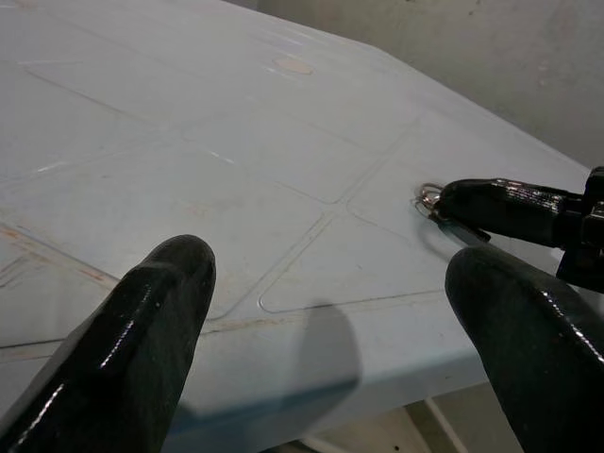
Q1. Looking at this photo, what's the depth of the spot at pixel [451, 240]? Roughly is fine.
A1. It's 23 centimeters away.

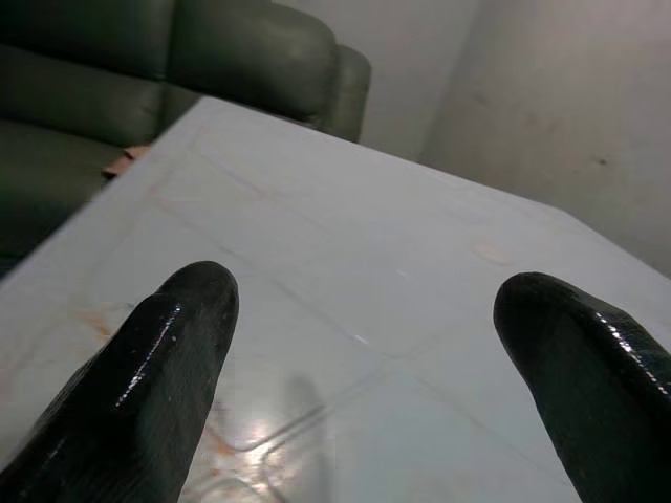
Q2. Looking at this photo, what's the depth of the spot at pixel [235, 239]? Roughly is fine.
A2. It's 32 centimeters away.

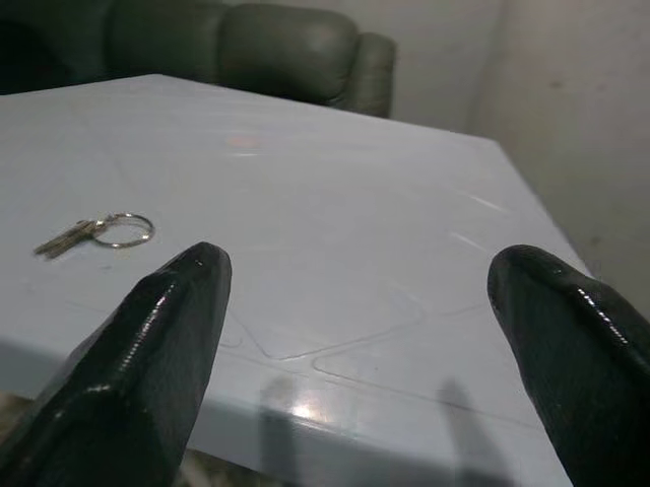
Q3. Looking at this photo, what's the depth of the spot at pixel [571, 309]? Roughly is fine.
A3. It's 7 centimeters away.

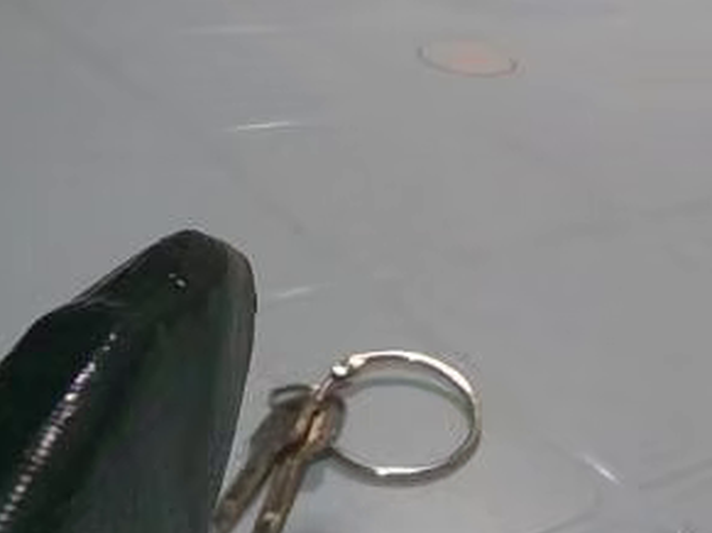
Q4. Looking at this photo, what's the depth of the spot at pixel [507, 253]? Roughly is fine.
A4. It's 32 centimeters away.

